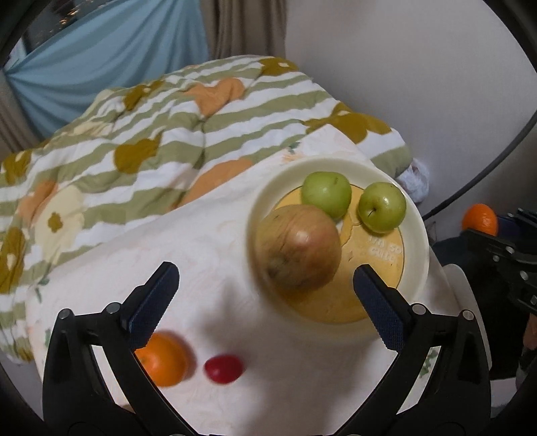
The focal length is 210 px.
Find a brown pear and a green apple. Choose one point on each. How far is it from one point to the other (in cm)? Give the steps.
Brown pear: at (297, 247), depth ≈ 13.9 cm
Green apple: at (326, 194), depth ≈ 18.5 cm
Difference in the image plane ≈ 5.2 cm
Depth difference = 18.5 − 13.9 = 4.6 cm
Total distance = √(difference in the image plane² + depth difference²) = √(5.2² + 4.6²) = 6.9 cm
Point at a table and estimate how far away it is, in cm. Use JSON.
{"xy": [208, 255], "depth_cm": 20.6}
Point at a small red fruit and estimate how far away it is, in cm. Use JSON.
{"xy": [224, 368], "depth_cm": 13.2}
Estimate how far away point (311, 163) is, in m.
0.227
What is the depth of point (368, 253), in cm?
19.9
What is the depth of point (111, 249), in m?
0.208
